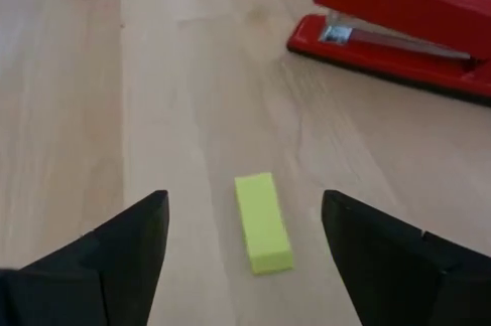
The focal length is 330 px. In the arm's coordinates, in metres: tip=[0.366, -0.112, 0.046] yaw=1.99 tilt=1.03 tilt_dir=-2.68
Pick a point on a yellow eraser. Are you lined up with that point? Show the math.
Yellow eraser: pixel (262, 221)
Going straight down, the gripper lands at: (243, 259)
Offset right in the image ≈ 0.010 m
Offset up in the image ≈ 0.016 m
Image right, in the arm's axes = (cos(yaw), sin(yaw)) = (cos(1.99), sin(1.99)) = (-0.407, 0.913)
Image up, in the arm's axes = (-sin(yaw), cos(yaw)) = (-0.913, -0.407)
Move = offset right * image right + offset up * image up = 0.010 * (-0.407, 0.913) + 0.016 * (-0.913, -0.407) = (-0.019, 0.003) m
Goal = tip + move = (0.366, -0.112) + (-0.019, 0.003) = (0.347, -0.109) m
Length of the move = sqrt((-0.019)^2 + 0.003^2) = 0.019 m
Lined up (within 0.02 m)? 0.019 < 0.02, so yes
